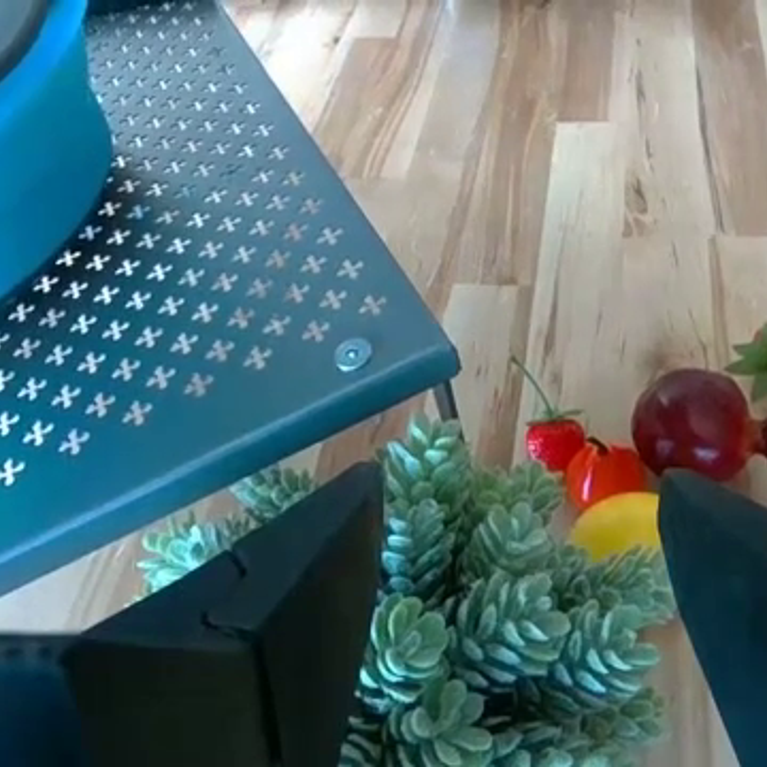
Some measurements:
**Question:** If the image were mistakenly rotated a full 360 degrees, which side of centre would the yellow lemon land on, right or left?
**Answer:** Right

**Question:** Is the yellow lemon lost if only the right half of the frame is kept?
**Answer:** No

